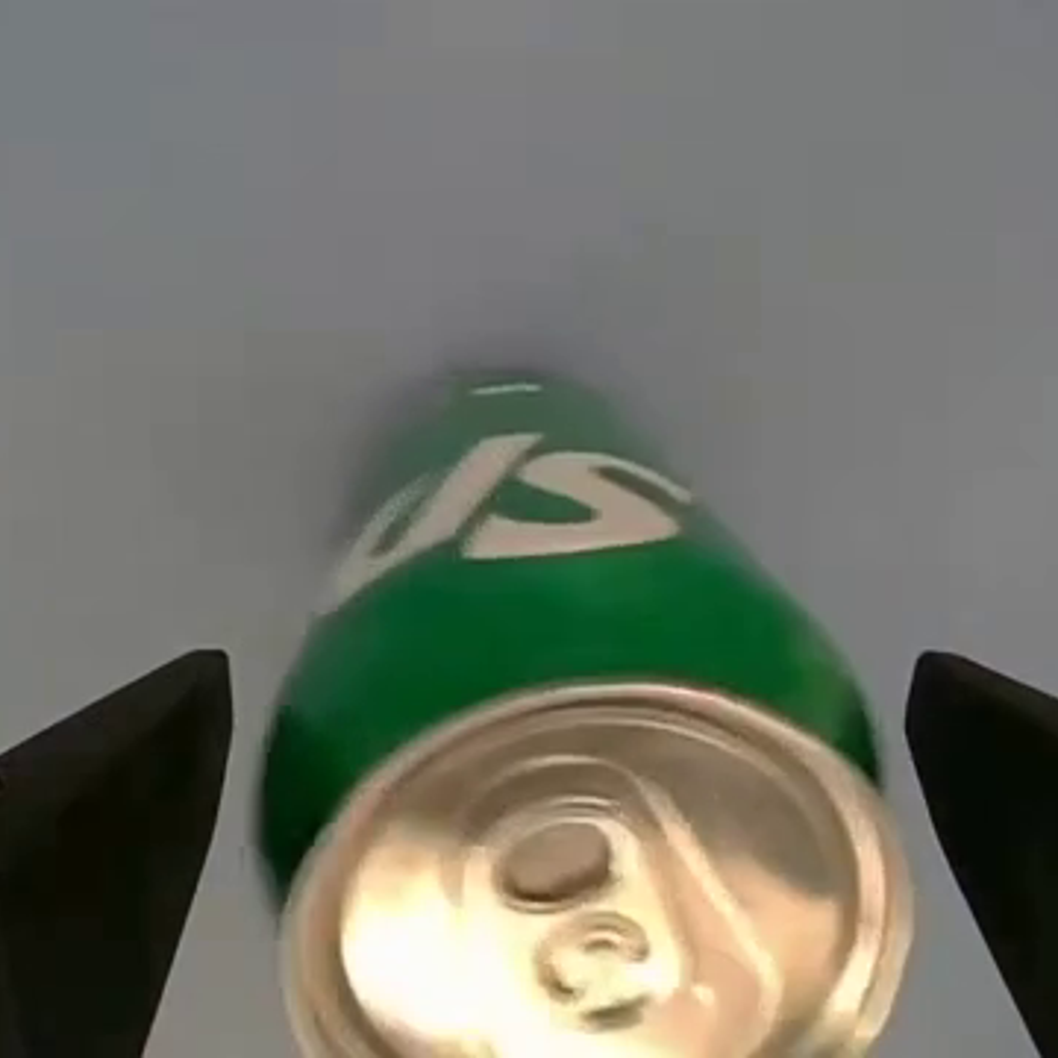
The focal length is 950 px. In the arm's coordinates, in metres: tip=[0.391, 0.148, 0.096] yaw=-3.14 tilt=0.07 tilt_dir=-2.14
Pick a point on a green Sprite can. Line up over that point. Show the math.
Green Sprite can: pixel (580, 847)
Spot straight below the gripper: (577, 695)
Error right in the image ≈ -0.004 m
Error up in the image ≈ 0.004 m
Image right, in the arm's axes = (cos(yaw), sin(yaw)) = (cos(-3.14), sin(-3.14)) = (-1.000, -0.002)
Image up, in the arm's axes = (-sin(yaw), cos(yaw)) = (0.002, -1.000)
Move = error right * image right + error up * image up = -0.004 * (-1.000, -0.002) + 0.004 * (0.002, -1.000) = (0.004, -0.004) m
Goal = tip + move = (0.391, 0.148) + (0.004, -0.004) = (0.395, 0.144) m
Length of the move = sqrt(0.004^2 + (-0.004)^2) = 0.006 m
Already lined up (within 0.02 m)? 0.006 < 0.02, so yes
